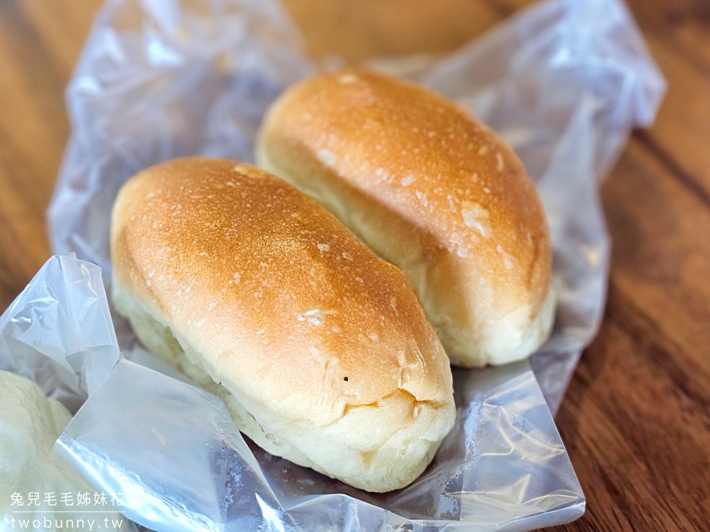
Can you estimate how wide the baked bun @ 281,318 actually is? Reply in plain English.
0.056 m

what depth is the baked bun @ 281,318 at
Reply in plain English.
Somewhere near 0.241 m.

